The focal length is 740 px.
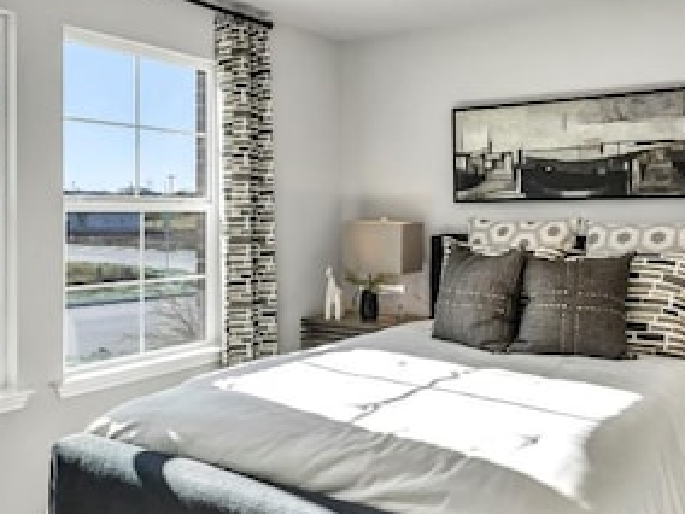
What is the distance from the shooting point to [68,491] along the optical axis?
231 cm

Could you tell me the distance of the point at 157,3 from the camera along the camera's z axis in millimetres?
3635

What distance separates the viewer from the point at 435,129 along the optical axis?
171 inches

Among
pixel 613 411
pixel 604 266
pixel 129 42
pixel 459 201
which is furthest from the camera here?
pixel 459 201

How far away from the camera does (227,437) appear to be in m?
2.13

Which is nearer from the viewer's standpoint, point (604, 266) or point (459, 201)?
point (604, 266)

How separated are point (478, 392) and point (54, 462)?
1.29 meters

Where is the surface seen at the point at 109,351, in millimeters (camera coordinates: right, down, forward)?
(-1043, 421, 3593)

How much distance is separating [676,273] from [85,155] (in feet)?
8.60

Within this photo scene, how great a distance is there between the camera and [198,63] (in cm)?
388

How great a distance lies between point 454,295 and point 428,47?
1806 millimetres

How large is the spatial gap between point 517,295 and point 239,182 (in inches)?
63.9

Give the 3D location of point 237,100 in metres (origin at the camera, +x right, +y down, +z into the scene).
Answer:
(-0.53, -0.83, 3.95)

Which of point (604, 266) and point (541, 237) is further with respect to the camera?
point (541, 237)

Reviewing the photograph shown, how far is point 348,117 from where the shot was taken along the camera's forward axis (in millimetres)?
4746

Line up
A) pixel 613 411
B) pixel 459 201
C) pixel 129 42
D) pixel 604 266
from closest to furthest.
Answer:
pixel 613 411 → pixel 604 266 → pixel 129 42 → pixel 459 201

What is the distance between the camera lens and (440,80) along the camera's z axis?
4.32m

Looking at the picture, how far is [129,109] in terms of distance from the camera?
363cm

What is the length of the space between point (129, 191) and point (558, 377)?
2.18 m

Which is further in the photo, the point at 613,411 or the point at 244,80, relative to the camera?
the point at 244,80

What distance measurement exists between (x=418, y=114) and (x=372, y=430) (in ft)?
8.99

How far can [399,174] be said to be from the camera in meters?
4.54

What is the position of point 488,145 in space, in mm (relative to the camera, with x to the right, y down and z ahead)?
(835, -631, 4105)
